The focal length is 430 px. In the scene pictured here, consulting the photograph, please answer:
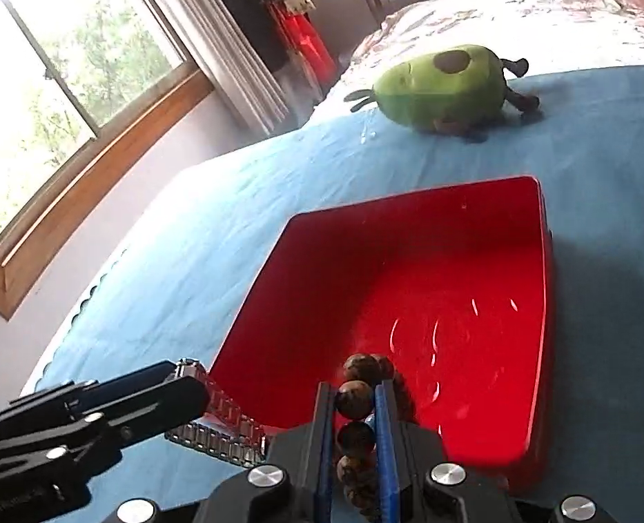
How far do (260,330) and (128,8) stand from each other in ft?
6.829

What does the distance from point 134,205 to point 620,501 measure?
5.915ft

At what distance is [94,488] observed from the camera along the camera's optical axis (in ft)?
1.282

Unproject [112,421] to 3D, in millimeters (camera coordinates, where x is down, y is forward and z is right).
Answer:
(56, 133, -77)

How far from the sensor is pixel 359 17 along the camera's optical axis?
253.2 cm

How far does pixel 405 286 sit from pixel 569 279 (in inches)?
5.85

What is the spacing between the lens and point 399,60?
1828mm

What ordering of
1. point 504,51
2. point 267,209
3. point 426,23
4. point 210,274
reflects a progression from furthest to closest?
point 426,23 > point 504,51 > point 267,209 > point 210,274

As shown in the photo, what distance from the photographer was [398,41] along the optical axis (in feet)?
6.653

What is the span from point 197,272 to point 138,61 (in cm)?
169.8

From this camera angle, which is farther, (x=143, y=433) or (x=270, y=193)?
(x=270, y=193)

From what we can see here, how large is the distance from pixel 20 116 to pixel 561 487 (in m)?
1.910

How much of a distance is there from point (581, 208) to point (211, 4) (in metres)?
2.078

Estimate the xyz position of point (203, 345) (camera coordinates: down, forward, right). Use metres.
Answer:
(0.095, 0.471, -0.138)

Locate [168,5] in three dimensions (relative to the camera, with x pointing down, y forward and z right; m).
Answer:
(-1.242, 1.684, -0.761)

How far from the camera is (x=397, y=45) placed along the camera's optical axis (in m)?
2.027

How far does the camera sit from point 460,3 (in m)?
1.897

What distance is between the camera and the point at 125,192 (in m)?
1.619

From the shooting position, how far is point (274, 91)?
2.164 meters

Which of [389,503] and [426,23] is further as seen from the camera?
[426,23]

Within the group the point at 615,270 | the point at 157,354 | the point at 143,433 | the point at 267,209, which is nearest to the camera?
the point at 143,433

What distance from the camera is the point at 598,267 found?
0.950 feet

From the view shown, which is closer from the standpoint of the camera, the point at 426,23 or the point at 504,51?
the point at 504,51
